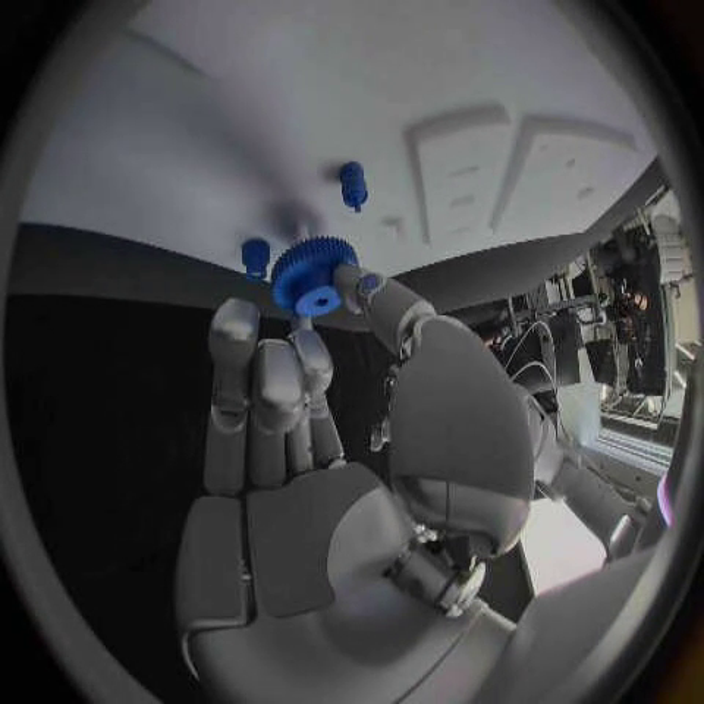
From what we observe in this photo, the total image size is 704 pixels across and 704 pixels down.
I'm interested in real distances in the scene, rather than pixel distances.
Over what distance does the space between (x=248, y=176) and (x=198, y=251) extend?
0.075 meters

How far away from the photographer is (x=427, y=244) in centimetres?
17.6

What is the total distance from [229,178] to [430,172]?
107mm

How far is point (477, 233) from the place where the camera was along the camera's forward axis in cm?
15.4

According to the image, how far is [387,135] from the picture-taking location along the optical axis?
0.071 m

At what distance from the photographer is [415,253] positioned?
0.194 m

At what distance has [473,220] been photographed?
0.132m

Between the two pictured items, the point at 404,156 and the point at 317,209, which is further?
the point at 317,209

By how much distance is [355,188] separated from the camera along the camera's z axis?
0.087 metres

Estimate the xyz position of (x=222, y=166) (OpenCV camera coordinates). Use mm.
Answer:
(-60, -72, 68)

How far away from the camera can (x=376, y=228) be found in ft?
0.478

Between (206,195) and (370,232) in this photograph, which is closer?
(206,195)

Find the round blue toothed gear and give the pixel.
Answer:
(311, 273)

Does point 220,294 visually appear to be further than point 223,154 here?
Yes

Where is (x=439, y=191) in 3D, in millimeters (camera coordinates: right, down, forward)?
(59, -80, 101)

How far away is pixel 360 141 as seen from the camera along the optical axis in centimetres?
7.4

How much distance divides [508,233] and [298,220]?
204 millimetres

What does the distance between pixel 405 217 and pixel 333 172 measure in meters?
0.070
